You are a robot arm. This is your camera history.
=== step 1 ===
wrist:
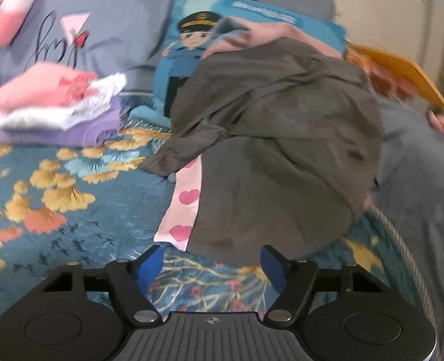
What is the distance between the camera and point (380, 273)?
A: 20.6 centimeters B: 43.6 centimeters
A

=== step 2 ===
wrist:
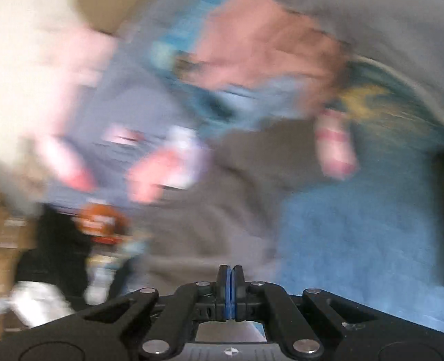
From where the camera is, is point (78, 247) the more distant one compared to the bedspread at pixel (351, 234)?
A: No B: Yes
B

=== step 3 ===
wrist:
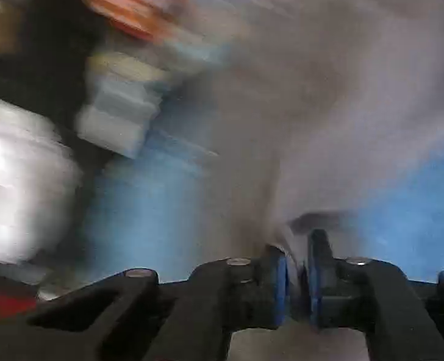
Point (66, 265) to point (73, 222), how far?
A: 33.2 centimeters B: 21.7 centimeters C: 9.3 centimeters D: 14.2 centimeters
C

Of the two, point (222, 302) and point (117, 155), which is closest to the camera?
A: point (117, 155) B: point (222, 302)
B

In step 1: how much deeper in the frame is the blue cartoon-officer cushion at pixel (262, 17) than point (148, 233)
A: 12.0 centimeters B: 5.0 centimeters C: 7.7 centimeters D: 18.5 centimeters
D

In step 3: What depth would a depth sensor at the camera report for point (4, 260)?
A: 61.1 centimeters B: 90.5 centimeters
B

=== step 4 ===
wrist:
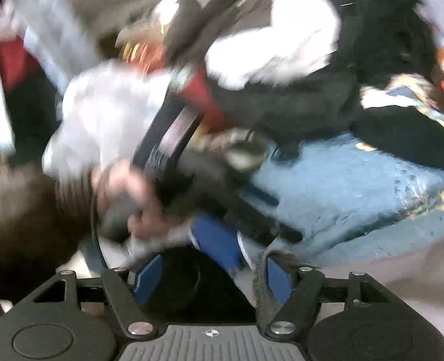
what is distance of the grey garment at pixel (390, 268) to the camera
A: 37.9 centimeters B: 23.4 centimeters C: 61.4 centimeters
B

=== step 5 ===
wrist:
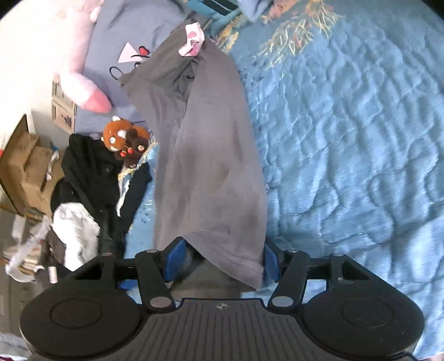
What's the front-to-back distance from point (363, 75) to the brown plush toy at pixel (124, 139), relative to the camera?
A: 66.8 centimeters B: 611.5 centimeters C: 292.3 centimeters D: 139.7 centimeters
A

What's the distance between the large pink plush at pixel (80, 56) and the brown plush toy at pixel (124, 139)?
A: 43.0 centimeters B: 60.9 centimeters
A

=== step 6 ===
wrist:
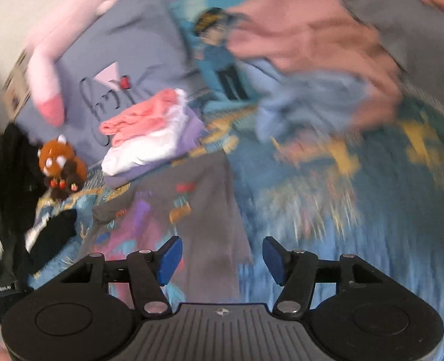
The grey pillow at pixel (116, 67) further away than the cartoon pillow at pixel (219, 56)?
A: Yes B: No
A

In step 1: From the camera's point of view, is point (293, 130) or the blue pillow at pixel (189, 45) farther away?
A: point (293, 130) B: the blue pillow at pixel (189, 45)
B

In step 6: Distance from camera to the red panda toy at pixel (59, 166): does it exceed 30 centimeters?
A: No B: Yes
B

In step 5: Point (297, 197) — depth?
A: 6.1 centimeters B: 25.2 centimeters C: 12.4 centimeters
C

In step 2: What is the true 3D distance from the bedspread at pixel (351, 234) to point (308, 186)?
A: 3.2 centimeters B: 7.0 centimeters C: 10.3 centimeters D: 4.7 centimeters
C

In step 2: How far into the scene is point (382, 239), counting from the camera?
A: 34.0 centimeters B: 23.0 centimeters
B

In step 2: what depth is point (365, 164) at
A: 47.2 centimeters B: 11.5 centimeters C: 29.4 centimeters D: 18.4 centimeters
C

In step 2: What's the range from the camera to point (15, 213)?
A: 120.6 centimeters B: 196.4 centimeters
A

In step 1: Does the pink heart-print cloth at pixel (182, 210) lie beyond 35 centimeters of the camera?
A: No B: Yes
A

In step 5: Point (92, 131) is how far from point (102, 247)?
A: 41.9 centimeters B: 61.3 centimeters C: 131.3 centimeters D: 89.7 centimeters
B

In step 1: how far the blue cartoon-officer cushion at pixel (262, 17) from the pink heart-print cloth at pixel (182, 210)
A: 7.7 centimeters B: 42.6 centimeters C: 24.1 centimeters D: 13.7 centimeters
B

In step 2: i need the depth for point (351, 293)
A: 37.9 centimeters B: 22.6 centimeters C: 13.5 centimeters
B

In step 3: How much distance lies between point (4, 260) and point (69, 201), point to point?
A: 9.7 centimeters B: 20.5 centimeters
B

